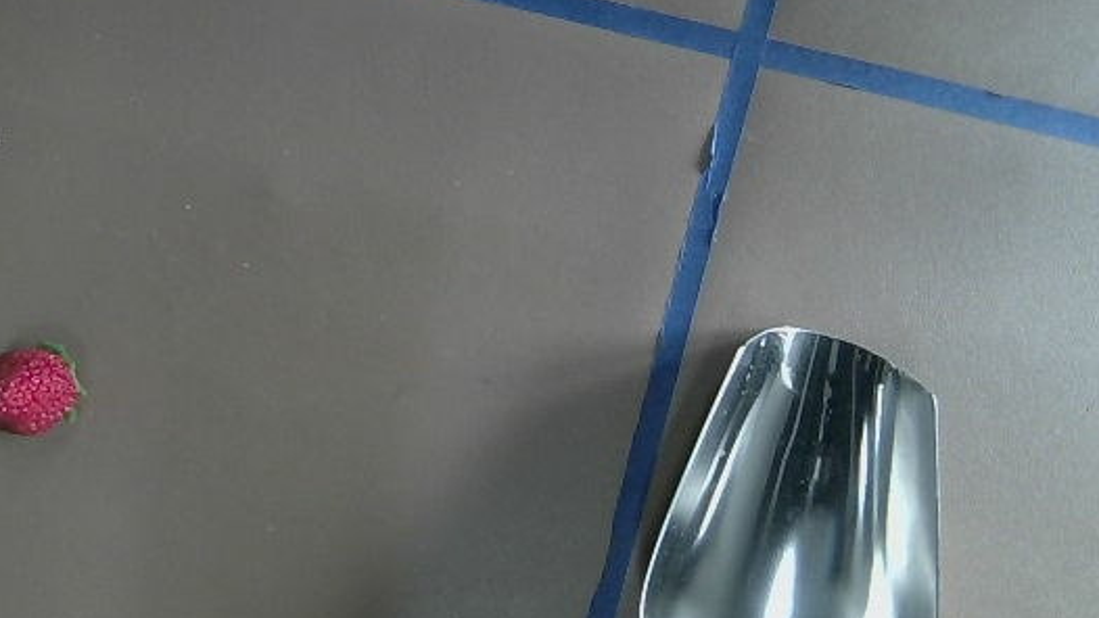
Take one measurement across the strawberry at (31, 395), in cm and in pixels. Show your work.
True size: about 3.1 cm
Edges: (20, 350), (41, 433)
Size in pixels = sqrt((41 - 20)^2 + (433 - 350)^2) = 86 px
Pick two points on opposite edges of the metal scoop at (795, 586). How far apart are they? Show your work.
True size: about 10.1 cm
Edges: (644, 586), (937, 586)
Size in pixels = 937 - 644 = 293 px
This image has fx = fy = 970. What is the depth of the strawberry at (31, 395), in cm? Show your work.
Depth = focal length * true size / size in pixels = 970 * 3.1 / 86 = 35.0 cm
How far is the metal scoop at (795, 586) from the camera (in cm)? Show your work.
Depth = focal length * true size / size in pixels = 970 * 10.1 / 293 = 33.4 cm
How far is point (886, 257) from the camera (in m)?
0.35
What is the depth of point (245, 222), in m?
0.36
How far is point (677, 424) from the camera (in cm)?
35.8
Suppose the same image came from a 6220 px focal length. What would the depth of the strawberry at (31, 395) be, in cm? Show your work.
Depth = focal length * true size / size in pixels = 6220 * 3.1 / 86 = 224.2 cm
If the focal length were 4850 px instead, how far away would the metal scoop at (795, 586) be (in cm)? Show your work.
Depth = focal length * true size / size in pixels = 4850 * 10.1 / 293 = 167.2 cm
